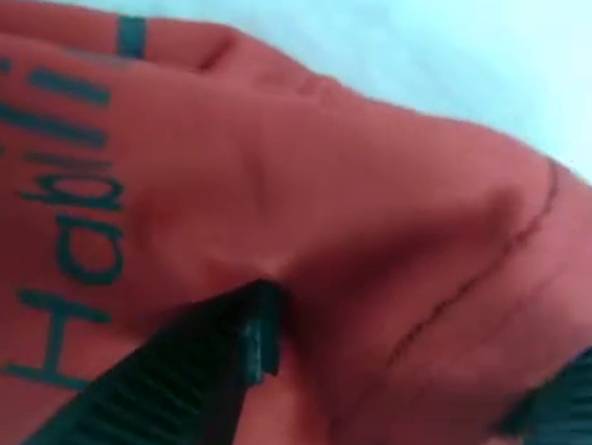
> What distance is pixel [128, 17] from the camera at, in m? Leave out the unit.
0.104
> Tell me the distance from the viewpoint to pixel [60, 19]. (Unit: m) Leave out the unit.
0.104
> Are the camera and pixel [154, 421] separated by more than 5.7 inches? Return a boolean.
false
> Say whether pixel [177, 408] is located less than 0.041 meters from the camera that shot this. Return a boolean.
false
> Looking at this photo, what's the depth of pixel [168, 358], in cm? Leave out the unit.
10.5
